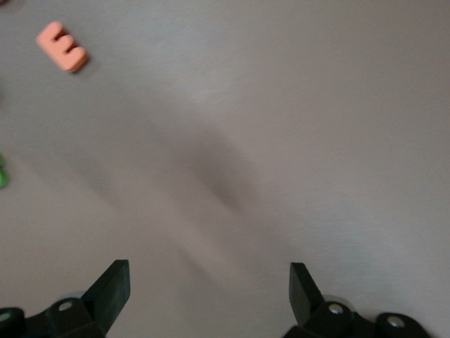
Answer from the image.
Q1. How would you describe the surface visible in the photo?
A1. A plain, greyish, smooth surface

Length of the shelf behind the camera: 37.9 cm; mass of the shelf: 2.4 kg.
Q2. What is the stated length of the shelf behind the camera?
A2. 37.9 cm

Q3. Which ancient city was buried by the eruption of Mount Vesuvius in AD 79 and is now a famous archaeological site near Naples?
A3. The city was Pompeii.

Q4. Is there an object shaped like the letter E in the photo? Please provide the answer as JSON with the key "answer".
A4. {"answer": "yes"}

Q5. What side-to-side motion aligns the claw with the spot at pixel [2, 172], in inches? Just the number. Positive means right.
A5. -6.7

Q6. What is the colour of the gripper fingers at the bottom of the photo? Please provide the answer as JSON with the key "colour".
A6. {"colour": "black"}

